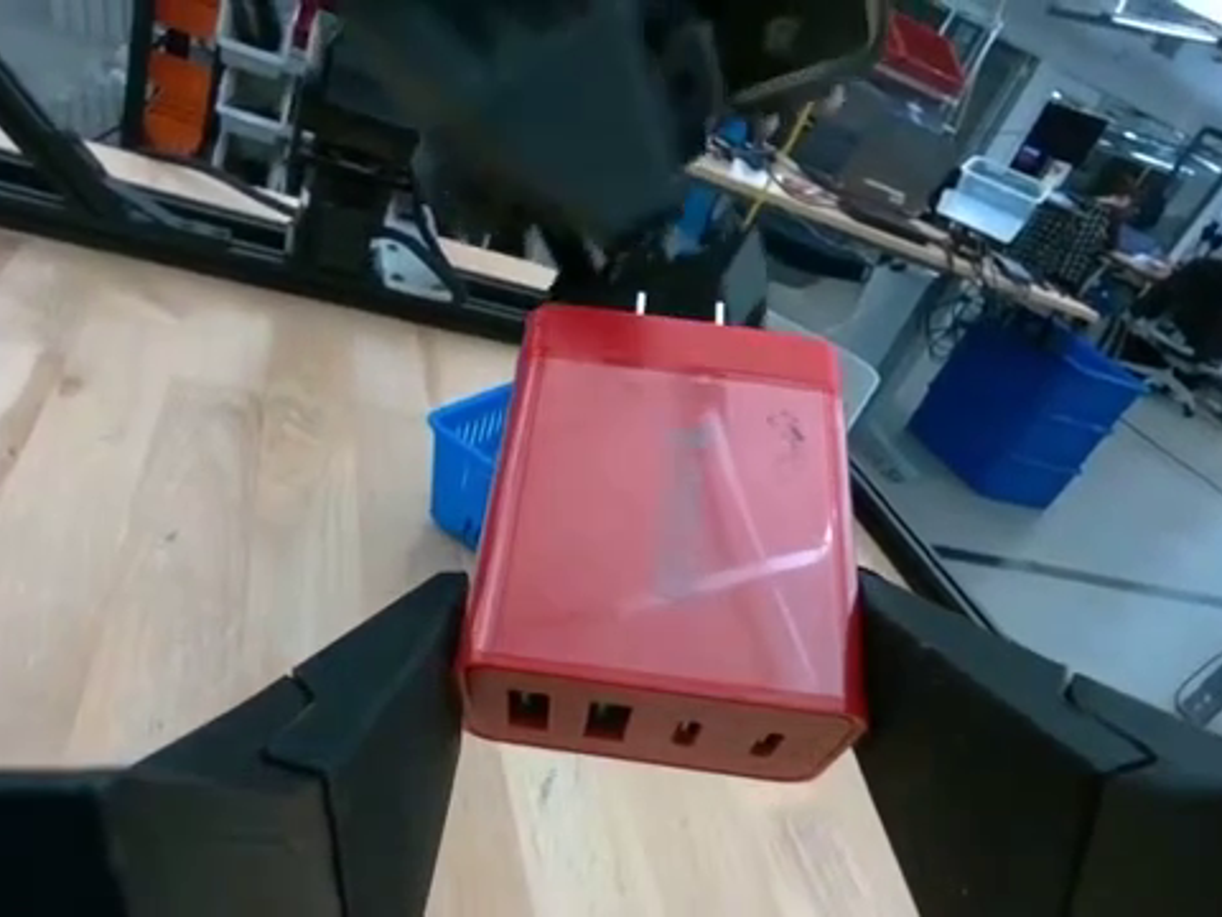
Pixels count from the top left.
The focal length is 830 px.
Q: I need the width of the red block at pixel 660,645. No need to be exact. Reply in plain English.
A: To grasp the red block at pixel 660,645, the gripper must open about 4 centimeters.
